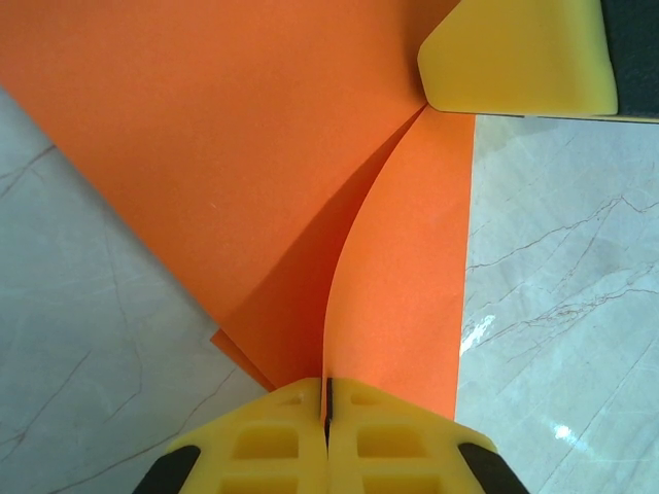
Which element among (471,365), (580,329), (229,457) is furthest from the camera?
(580,329)

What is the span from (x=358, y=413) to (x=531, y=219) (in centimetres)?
8.7

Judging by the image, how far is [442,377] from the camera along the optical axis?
0.111 m

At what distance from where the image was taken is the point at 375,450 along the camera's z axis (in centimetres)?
7.0

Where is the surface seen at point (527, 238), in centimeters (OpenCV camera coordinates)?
(6.3, -0.3, 12.4)

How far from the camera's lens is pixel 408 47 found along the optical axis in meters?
0.095

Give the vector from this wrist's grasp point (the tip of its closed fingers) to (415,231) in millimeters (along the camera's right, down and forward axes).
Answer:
(22, -39, 8)

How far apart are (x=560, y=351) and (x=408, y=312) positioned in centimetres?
7.4

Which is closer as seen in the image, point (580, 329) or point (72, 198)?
point (72, 198)

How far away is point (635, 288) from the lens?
15.8cm

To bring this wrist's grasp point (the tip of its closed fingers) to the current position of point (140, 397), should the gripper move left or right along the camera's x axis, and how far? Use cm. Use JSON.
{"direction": "left", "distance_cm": 3.5}

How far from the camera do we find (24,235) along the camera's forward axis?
65 mm

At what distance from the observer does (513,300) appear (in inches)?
4.87

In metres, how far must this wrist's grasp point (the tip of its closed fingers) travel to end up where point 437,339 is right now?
0.035

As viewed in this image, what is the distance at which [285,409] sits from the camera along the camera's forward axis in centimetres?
7.4

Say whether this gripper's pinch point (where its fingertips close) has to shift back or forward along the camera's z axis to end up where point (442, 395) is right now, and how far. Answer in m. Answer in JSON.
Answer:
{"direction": "forward", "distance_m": 0.019}

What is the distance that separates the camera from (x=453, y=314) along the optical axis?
0.111m

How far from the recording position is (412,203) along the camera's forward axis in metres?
0.099

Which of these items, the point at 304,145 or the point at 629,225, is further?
the point at 629,225

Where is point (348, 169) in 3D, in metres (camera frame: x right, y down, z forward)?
(0.006, -0.018, 0.090)

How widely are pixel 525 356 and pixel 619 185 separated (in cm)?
7.3

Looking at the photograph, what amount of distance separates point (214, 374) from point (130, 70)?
5.9cm

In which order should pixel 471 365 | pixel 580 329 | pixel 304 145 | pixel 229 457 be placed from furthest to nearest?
pixel 580 329 > pixel 471 365 > pixel 304 145 > pixel 229 457

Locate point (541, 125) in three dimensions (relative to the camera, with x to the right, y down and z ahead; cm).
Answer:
(6.6, -3.7, 12.1)

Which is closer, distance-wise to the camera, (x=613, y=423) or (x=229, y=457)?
(x=229, y=457)

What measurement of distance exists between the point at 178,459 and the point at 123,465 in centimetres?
2.7

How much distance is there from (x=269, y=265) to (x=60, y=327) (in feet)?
0.126
